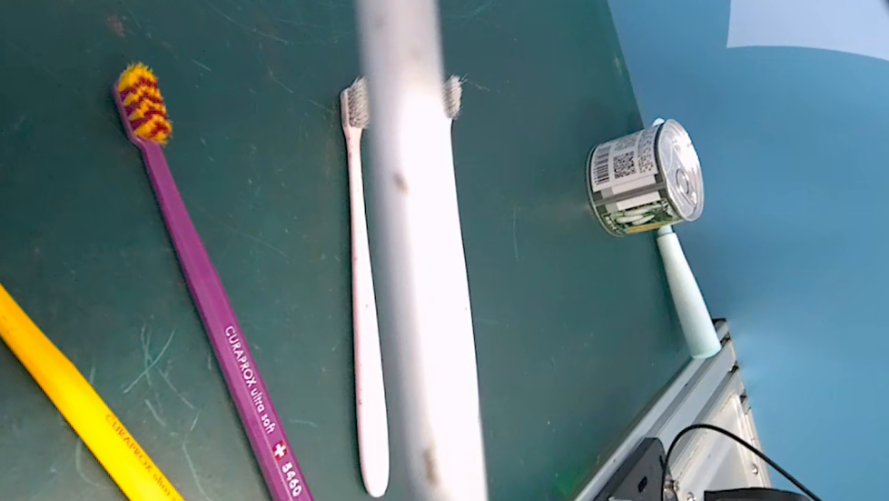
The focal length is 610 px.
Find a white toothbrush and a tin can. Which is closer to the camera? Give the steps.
White toothbrush: at (370, 379), depth ~ 27.7 cm
Tin can: at (643, 171), depth ~ 44.3 cm
Comparison: 27.7 < 44.3
Answer: white toothbrush
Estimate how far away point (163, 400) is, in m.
0.217
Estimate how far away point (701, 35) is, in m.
0.562
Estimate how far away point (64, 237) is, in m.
0.204
